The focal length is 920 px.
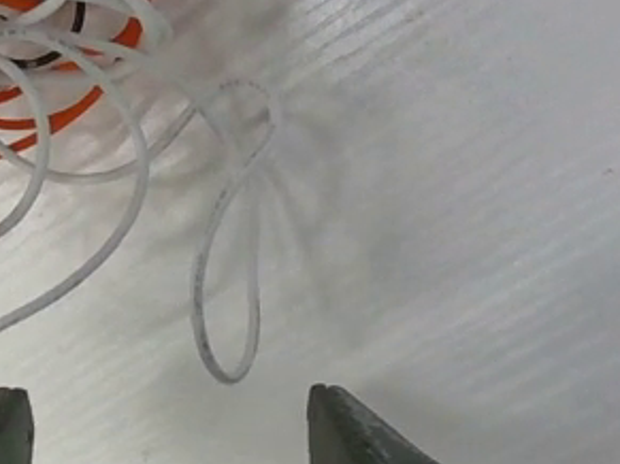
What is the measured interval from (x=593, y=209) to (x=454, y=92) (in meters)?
0.030

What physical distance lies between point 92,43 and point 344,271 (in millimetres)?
60

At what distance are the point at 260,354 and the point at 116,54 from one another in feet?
0.200

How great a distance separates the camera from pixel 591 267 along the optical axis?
16.2 cm

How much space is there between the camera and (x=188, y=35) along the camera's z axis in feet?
0.558

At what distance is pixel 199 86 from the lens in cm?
17.1

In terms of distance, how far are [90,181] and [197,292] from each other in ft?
0.097

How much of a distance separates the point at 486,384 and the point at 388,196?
37mm

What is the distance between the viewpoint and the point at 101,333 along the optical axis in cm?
17.8

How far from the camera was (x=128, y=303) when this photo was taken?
0.578ft

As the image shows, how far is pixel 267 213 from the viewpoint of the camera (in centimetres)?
17.0

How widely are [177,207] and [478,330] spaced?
0.059 metres

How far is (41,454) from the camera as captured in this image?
7.16 inches

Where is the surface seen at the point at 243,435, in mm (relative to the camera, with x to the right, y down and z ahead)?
(-13, 39, 174)

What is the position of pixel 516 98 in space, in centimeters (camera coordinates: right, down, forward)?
(3.4, -2.2, 16.2)

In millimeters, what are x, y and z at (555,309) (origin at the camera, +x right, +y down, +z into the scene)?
(41, 13, 163)

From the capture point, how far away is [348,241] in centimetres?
16.8

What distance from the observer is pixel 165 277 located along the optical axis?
174 millimetres
